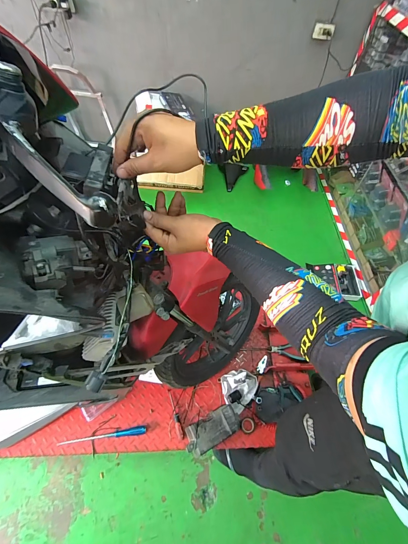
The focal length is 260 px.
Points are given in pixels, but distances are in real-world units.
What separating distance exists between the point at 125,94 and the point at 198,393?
77.04 inches

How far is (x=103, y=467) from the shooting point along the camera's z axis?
1.07 meters

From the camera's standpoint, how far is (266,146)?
323 millimetres

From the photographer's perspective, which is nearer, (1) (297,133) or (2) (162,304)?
(1) (297,133)

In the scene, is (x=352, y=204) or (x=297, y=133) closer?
(x=297, y=133)

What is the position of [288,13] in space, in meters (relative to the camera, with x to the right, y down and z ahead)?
(0.514, -1.550, 1.452)

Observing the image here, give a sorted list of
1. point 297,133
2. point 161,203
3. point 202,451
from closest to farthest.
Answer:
point 297,133 → point 161,203 → point 202,451

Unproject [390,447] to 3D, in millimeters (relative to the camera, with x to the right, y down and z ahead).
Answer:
(123, 115, 161)

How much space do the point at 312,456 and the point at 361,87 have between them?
0.64 m

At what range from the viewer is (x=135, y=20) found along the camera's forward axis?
1.56 meters

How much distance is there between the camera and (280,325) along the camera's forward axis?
336 millimetres

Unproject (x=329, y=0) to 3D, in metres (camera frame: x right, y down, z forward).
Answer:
(0.733, -1.574, 1.379)

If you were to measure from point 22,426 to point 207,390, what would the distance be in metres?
0.66

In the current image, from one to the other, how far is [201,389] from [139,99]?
1.69 metres

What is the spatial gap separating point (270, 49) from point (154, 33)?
2.466 ft

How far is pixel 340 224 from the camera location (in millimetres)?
1735

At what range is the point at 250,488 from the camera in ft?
3.34

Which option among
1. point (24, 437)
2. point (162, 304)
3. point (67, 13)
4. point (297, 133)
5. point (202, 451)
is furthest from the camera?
point (67, 13)

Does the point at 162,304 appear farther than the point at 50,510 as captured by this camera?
No

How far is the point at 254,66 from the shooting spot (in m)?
1.74

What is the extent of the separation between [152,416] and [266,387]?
45.8cm

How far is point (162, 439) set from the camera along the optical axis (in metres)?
0.97

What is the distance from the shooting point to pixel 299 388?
1.02 meters
